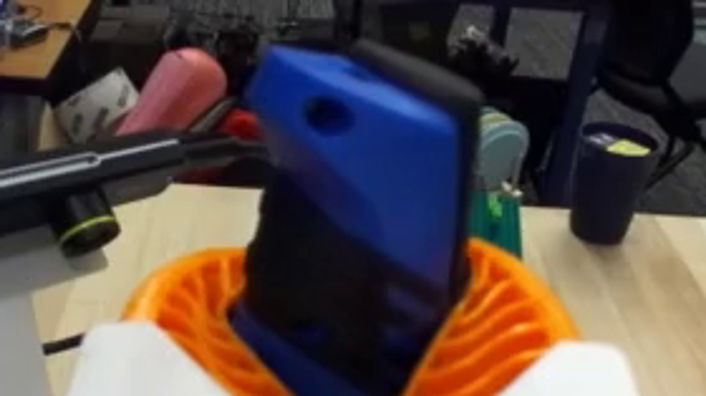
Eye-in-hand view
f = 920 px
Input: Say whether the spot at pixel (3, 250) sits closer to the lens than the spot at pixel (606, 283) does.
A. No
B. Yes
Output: B.
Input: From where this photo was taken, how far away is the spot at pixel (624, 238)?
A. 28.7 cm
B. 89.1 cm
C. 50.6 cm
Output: B.
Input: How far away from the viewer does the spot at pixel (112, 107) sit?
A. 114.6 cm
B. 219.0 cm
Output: A.
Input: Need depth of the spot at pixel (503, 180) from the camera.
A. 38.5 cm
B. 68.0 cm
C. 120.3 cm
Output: C.
